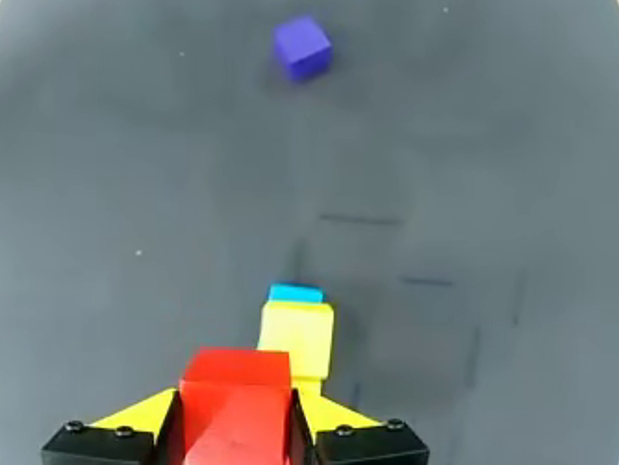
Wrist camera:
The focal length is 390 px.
<question>Tell me the depth offset from the spot at pixel (x=206, y=406) to the spot at pixel (x=378, y=204). Give it in centimeters.</question>
<answer>Approx. 16.2 centimetres</answer>
<question>Where along the depth axis is the spot at pixel (x=512, y=456), counting from the camera in centimeters?</question>
<answer>Approx. 24.4 centimetres</answer>
<question>From the camera, how far is the spot at pixel (x=356, y=26) in centimeters?</question>
<answer>Approx. 26.6 centimetres</answer>
<question>If you measured straight from the spot at pixel (x=356, y=26) to the spot at pixel (x=67, y=26) with a ruler, what would you get in centimeters?</question>
<answer>Approx. 24.6 centimetres</answer>
<question>Could you work out the distance between the spot at pixel (x=378, y=204) and the spot at pixel (x=180, y=195) in centimeters?</question>
<answer>Approx. 13.2 centimetres</answer>
<question>Depth to the spot at pixel (x=180, y=195), please. Give it in centimeters.</question>
<answer>Approx. 25.4 centimetres</answer>
